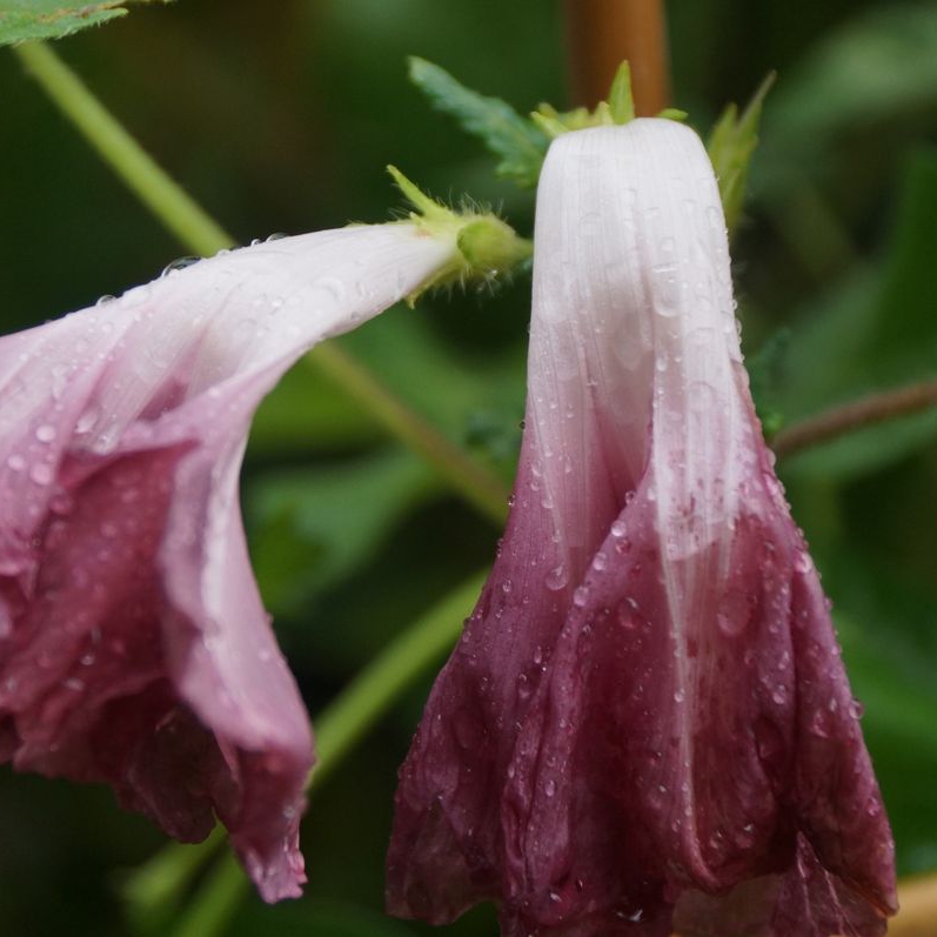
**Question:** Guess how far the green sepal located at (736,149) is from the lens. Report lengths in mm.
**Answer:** The distance between the lens and the green sepal located at (736,149) is 153 mm.

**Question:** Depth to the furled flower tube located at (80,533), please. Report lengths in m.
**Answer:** The estimated depth of the furled flower tube located at (80,533) from the camera is 0.125 m.

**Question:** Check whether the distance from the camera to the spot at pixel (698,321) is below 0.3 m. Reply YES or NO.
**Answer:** YES

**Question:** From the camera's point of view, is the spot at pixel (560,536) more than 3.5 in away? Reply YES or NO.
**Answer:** YES

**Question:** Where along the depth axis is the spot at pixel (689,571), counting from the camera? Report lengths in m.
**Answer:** In this image, the depth of the spot at pixel (689,571) is roughly 0.128 m.

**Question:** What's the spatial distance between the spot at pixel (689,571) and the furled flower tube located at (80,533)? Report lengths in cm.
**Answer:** The Euclidean distance from the spot at pixel (689,571) to the furled flower tube located at (80,533) measures 3.3 cm.

